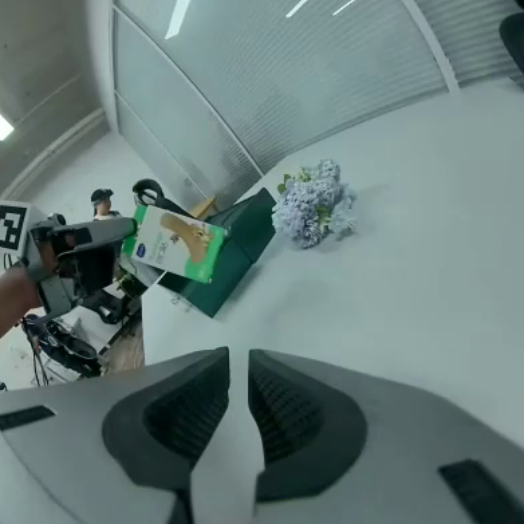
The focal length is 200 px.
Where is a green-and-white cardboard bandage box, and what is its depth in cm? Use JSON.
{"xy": [182, 245], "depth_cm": 25.2}
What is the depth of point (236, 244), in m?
0.36
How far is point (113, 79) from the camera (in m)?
1.64
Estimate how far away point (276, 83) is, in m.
0.79
